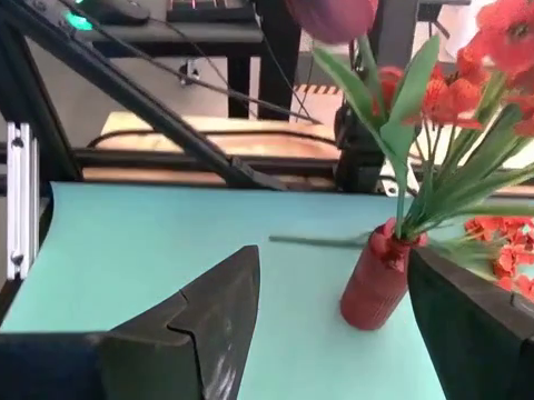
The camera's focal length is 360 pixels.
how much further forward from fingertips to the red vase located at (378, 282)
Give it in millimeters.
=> 169 millimeters ahead.
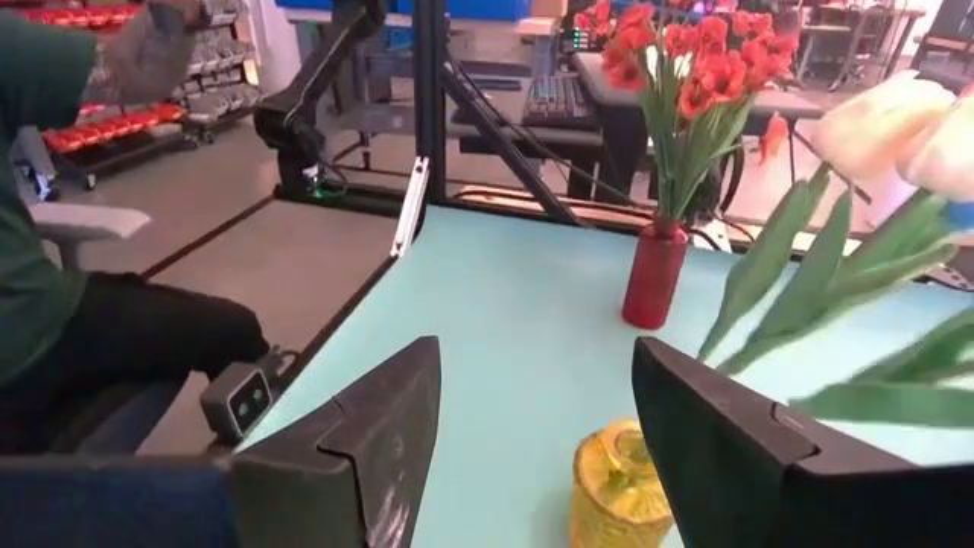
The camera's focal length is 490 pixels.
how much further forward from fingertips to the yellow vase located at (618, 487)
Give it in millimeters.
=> 145 millimeters ahead.
